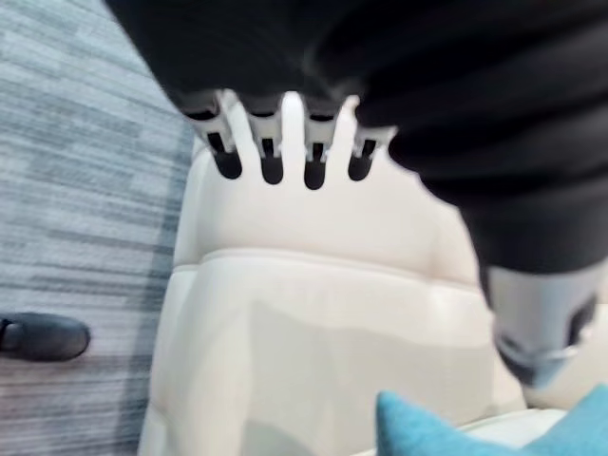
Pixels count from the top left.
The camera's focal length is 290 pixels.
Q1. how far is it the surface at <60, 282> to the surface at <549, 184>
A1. About 61.8 centimetres apart.

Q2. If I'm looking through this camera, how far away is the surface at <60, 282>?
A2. The depth is 46.7 centimetres.

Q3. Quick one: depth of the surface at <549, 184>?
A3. That's 7.3 centimetres.

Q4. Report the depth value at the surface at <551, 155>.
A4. The camera is 6.8 centimetres from the surface at <551, 155>.

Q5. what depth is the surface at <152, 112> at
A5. It's 59.3 centimetres away.

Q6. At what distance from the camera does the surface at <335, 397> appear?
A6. It's 26.6 centimetres away.

